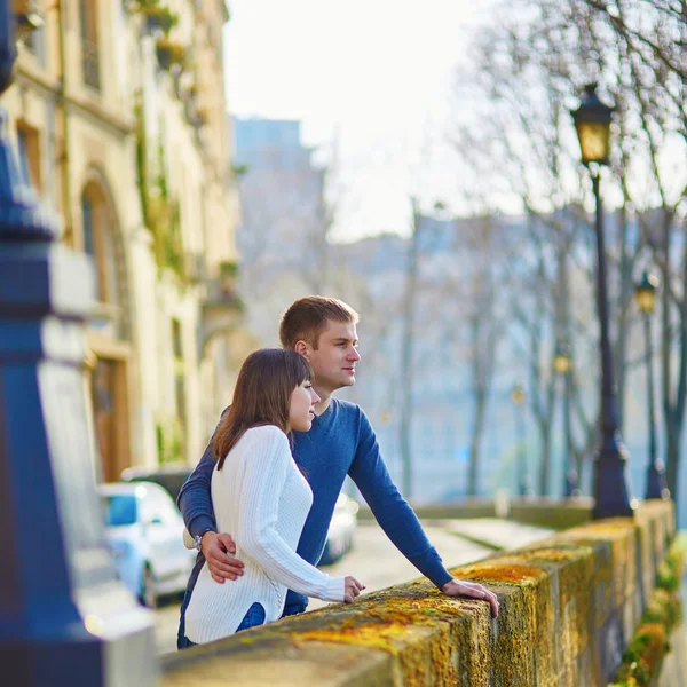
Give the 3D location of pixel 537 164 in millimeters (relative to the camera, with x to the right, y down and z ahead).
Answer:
(4434, -4094, 31781)

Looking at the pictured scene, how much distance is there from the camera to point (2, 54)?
2.90 metres

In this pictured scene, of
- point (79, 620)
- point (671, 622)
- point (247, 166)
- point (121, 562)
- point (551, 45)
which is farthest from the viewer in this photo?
point (247, 166)

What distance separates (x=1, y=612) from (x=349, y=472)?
2842 millimetres

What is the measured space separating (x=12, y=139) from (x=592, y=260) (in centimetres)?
3406

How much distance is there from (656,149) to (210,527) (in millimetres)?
19616

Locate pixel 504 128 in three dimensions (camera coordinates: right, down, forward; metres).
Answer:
(3.75, -5.00, 32.41)

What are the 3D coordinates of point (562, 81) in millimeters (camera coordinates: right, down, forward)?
(4076, -4863, 25859)

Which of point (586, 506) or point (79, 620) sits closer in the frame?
point (79, 620)

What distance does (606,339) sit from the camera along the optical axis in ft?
50.5

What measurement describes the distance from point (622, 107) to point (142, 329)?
11.3 metres

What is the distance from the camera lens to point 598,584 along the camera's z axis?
7.43 metres

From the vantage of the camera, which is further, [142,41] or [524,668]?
[142,41]

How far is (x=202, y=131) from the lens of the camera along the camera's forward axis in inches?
1610

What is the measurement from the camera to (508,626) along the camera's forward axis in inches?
173

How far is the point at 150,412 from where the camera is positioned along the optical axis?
28375 millimetres

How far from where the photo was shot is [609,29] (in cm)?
1703

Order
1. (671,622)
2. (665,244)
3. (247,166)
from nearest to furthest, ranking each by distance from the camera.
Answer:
(671,622)
(665,244)
(247,166)

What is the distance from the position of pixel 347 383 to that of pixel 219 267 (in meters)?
32.9

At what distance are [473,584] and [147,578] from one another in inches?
451

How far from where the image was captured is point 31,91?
2225cm

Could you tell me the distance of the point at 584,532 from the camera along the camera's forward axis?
9039mm

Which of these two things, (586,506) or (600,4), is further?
(586,506)
